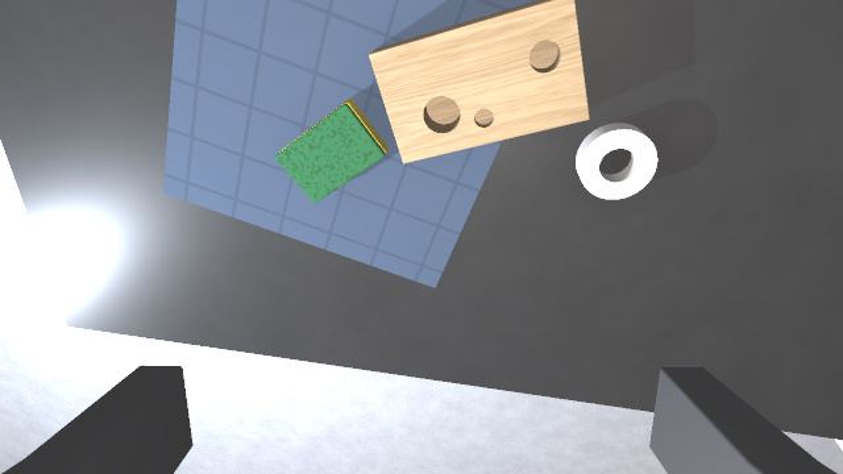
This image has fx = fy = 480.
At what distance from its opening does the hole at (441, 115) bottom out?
28 mm.
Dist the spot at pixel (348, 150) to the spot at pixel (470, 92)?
125 mm.
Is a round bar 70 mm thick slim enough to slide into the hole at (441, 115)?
Nope.
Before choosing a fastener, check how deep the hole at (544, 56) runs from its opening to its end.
18 mm.
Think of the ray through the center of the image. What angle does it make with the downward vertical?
30°.
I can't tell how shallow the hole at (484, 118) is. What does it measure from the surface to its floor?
9 mm.
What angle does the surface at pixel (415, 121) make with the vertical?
89°.
